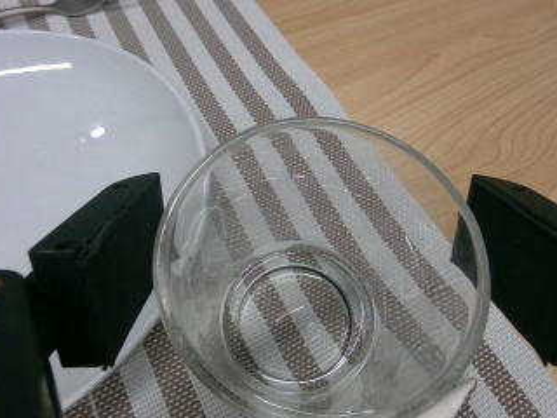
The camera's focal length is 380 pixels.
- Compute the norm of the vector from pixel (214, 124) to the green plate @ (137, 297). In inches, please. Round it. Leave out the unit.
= No green plate visible.
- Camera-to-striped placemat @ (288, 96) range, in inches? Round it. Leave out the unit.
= 9
